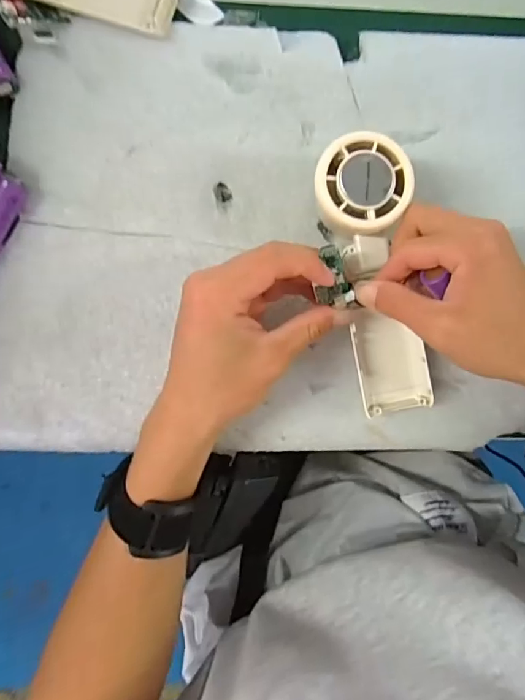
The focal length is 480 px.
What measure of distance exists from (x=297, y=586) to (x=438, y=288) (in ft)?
0.758

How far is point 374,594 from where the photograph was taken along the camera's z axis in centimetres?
31.3

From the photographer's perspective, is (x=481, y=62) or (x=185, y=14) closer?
(x=481, y=62)

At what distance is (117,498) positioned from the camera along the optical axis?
30.5 cm

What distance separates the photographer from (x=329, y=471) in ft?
1.488

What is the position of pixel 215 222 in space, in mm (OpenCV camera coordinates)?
(-27, -88, 321)

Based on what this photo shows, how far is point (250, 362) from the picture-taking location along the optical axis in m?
0.263

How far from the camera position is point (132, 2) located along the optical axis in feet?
1.025

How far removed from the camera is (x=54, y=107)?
33.1cm

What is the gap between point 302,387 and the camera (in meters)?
0.315

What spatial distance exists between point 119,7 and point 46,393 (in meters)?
0.254

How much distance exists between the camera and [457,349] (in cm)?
23.2

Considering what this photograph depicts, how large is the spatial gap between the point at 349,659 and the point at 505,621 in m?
0.097

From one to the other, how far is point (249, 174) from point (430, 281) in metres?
0.145

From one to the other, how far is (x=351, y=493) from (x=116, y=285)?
25.6cm

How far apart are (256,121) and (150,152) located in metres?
0.072

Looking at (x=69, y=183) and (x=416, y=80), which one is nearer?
(x=416, y=80)

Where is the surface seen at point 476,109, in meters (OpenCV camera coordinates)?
(0.148, -0.168, 0.289)

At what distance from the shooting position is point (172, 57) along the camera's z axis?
317mm

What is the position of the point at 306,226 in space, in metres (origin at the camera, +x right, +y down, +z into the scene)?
(0.032, -0.085, 0.310)
